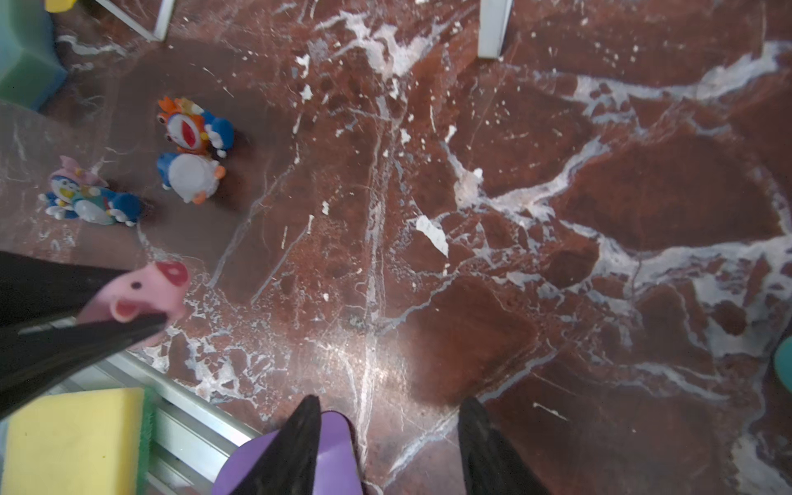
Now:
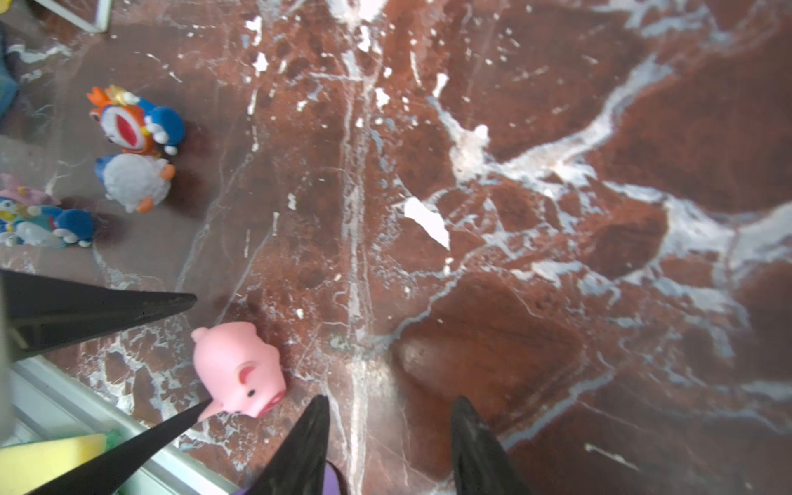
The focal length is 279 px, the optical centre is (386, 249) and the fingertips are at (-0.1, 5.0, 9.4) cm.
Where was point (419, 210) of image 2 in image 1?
[427, 226]
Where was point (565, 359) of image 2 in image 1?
[524, 342]
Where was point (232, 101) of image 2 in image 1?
[279, 120]
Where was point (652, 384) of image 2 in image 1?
[580, 361]
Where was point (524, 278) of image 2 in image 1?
[500, 282]
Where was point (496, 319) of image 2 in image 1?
[477, 310]
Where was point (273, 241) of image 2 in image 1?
[307, 238]
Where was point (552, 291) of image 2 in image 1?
[519, 293]
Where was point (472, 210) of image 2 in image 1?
[467, 229]
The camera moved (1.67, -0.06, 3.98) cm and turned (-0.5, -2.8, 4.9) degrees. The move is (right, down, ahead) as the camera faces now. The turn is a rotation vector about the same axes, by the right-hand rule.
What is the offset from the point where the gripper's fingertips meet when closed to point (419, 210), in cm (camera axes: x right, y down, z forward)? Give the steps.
Match in image 1: (427, 226)
Lens distortion: small
Without the rotation = (427, 226) rotated by (0.5, 2.8, -4.9) degrees = (439, 219)
Parallax in x = 439 - 419 = 20 px
Pixels from centre = 439 - 386 = 53 px
Depth = (focal length * move right - pixels from centre * move ahead) / parallax = (279 * 1.67 - 53 * 3.98) / 20 = (465.93 - 210.94) / 20 = 254.99 / 20 = 12.7 cm
Right of the camera = (x - centre x) * depth / focal length = (419 - 386) * 12.7 / 279 = 1.5 cm
Down from the camera = (y - centre y) * depth / focal length = (210 - 249) * 12.7 / 279 = -1.8 cm
From the fingertips = (right, down, depth) - fingertips = (1.5, -1.8, 12.7) - (-0.1, 5.0, 9.4) = (1.6, -6.8, 3.3) cm
Between the fingers? no
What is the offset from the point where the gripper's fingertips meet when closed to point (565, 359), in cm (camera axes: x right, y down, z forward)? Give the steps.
Match in image 1: (524, 342)
Lens distortion: small
Without the rotation = (524, 342) rotated by (0.5, 2.8, -4.9) degrees = (549, 329)
Parallax in y = 329 - 359 = -30 px
Pixels from centre = 329 - 249 = 80 px
Depth = (focal length * move down - pixels from centre * move ahead) / parallax = (279 * (-0.06) - 80 * 3.98) / (-30) = (-16.74 - 318.4) / (-30) = -335.14 / (-30) = 11.2 cm
Right of the camera: about 7.2 cm
Down from the camera: about 4.1 cm
From the fingertips = (right, down, depth) - fingertips = (7.2, 4.1, 11.2) - (-0.1, 5.0, 9.4) = (7.3, -0.9, 1.8) cm
Between the fingers? no
